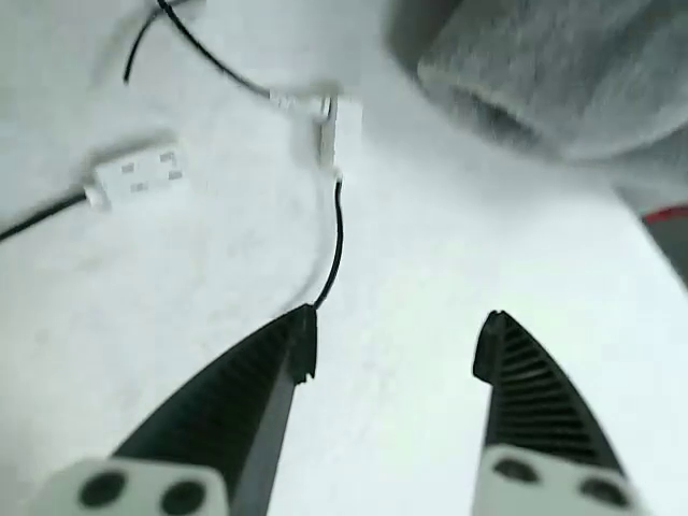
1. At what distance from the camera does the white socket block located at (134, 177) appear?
11.7 inches
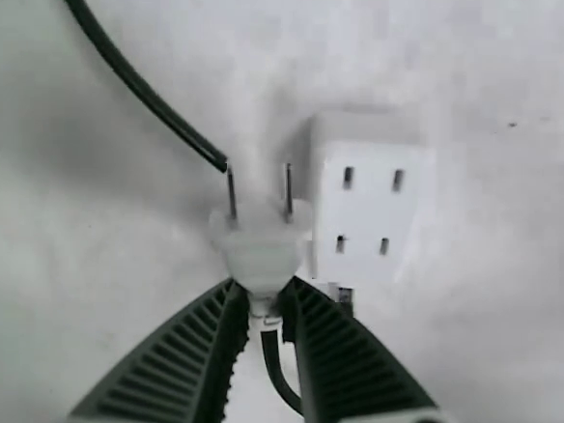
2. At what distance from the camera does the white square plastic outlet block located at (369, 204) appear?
4.8 inches
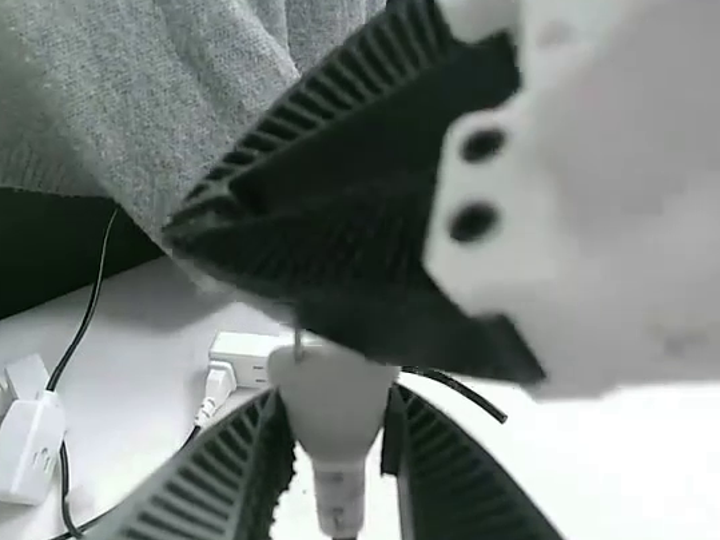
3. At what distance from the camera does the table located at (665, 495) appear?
11.1 inches
